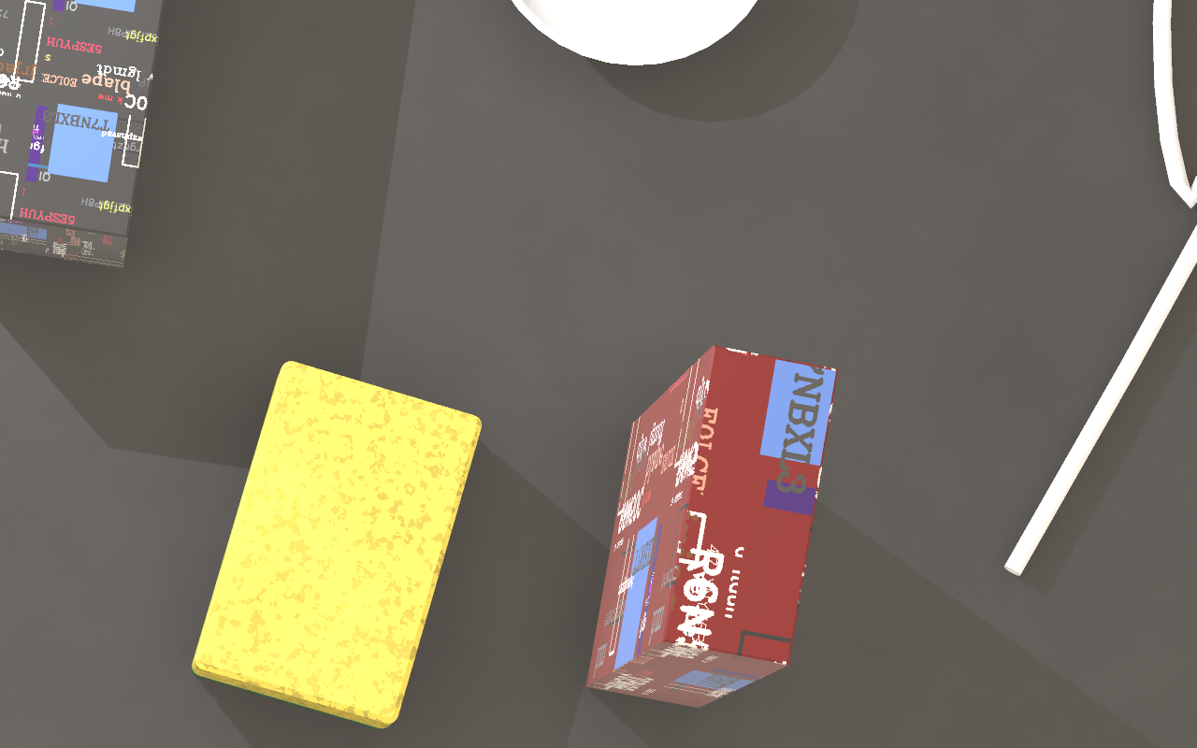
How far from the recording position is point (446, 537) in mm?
1586

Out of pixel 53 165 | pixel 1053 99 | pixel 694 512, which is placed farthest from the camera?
pixel 1053 99

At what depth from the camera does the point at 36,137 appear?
5.111 ft

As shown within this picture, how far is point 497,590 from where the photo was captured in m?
1.62

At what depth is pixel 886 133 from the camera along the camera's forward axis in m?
1.66

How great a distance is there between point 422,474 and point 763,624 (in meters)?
0.19

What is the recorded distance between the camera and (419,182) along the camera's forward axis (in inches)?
64.50

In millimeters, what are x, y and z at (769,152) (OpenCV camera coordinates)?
(62, -80, 1656)

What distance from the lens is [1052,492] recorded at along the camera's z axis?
164.6 cm

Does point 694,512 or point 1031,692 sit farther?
point 1031,692

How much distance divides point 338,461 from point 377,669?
0.07 m

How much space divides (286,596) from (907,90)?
0.30 meters

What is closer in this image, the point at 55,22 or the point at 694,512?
the point at 694,512

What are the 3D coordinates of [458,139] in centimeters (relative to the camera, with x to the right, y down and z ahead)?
(-5.0, -8.4, 164.2)

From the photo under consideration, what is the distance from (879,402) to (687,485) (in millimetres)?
219

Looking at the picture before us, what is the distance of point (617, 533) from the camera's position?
5.293 feet

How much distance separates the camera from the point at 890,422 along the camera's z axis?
5.407 feet
